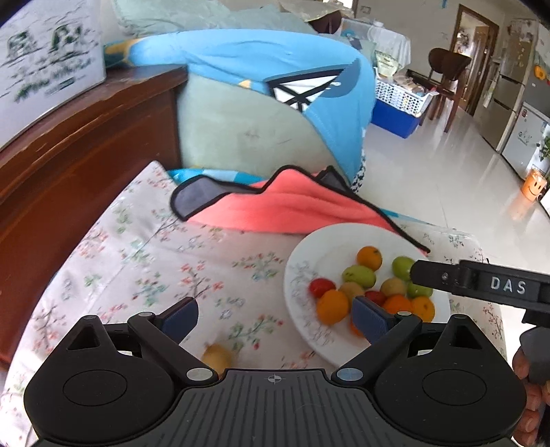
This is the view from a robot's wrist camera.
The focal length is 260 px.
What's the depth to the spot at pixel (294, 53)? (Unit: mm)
281 mm
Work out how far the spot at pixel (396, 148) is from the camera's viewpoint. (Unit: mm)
1372 mm
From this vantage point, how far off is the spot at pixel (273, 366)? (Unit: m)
0.212 m
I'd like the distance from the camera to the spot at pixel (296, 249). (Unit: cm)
29.5 cm
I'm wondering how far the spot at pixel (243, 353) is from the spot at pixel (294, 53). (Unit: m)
0.365 m
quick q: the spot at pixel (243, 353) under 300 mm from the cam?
yes
